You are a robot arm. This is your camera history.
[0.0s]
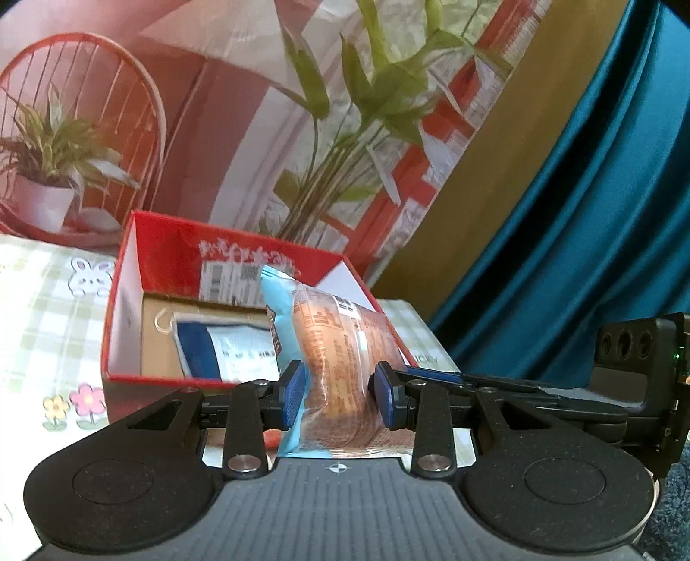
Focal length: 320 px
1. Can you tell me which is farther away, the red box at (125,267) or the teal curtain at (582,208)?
The teal curtain, I'd say.
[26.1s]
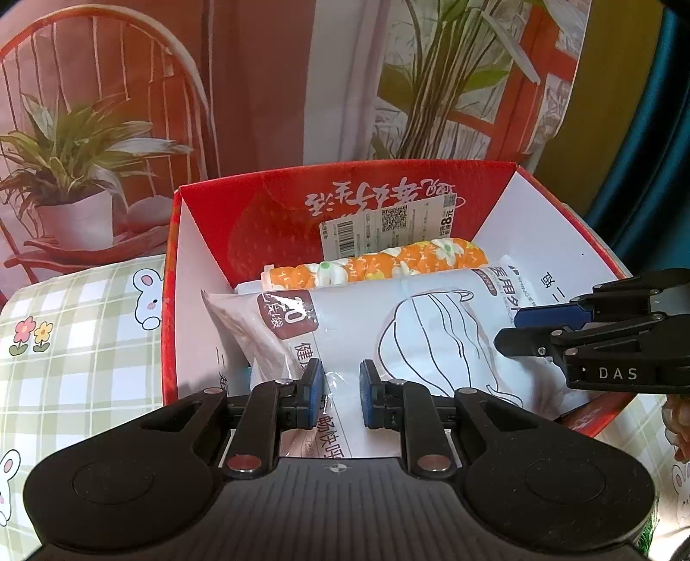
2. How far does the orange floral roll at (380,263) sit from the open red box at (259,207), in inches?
I'd say 4 inches.
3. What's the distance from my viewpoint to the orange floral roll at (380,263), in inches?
About 9 inches.
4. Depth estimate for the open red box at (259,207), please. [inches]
Close to 9 inches.
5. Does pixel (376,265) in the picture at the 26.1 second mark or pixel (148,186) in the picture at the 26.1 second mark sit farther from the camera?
The farther one is pixel (148,186) in the picture at the 26.1 second mark.
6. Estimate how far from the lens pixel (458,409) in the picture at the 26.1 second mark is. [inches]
Close to 3 inches.
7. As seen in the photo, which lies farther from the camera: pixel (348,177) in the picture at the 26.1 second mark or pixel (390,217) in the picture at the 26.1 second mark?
Farther: pixel (390,217) in the picture at the 26.1 second mark
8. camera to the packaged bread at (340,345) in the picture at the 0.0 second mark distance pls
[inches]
Close to 6 inches.
